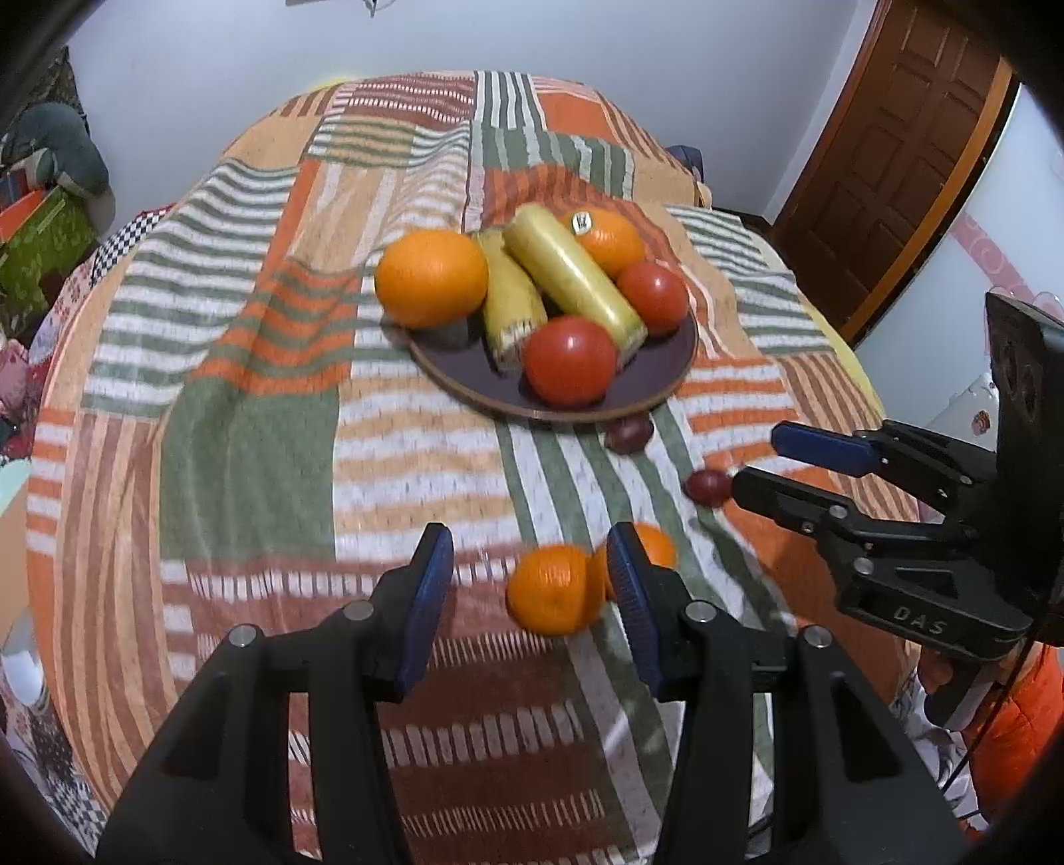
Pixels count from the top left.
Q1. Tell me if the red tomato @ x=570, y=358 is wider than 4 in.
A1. No.

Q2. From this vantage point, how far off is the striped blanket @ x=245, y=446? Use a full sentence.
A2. The striped blanket is at a depth of 6.7 in.

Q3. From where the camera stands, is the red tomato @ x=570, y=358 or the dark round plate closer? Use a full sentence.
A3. Between the red tomato @ x=570, y=358 and the dark round plate, the one closer to the camera is the red tomato.

